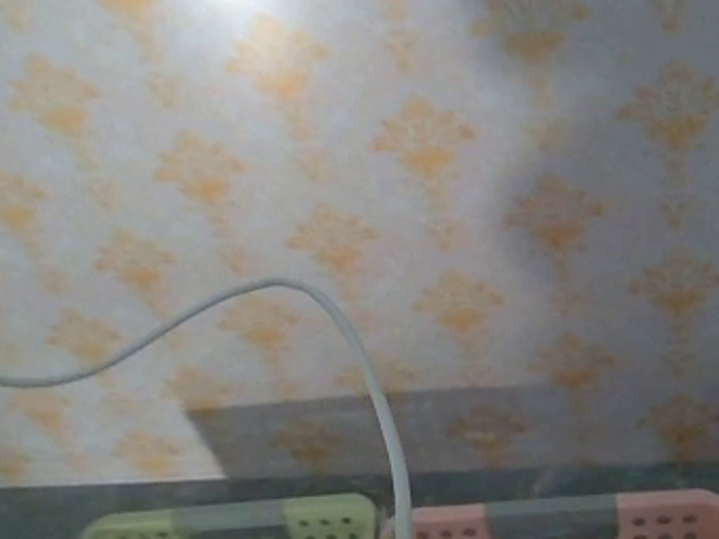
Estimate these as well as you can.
What's the 3D distance the point at x=134, y=75 to the point at x=468, y=313 in cm? Just the number.
=> 25.9
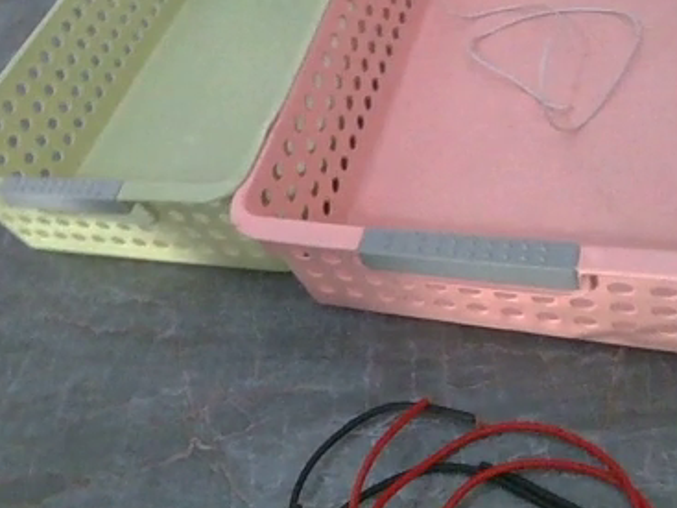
What's the 3D distance the point at x=659, y=8 to the point at x=310, y=181 in cm? Just the number.
=> 22.9
